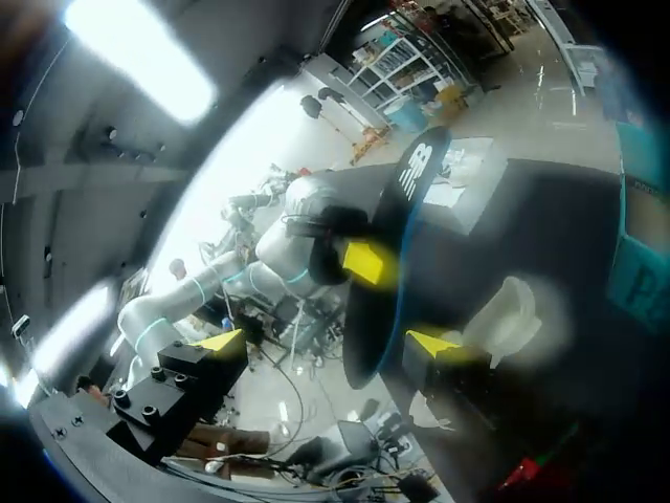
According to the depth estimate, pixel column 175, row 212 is 3.5 metres from the camera.
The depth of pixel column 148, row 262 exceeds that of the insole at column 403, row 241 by 3.3 metres.
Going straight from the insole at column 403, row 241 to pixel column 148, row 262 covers 5.0 metres.
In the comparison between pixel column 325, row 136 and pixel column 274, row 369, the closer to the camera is pixel column 274, row 369.
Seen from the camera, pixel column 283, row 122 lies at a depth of 4.0 metres.
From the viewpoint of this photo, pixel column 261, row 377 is 2.4 metres away.
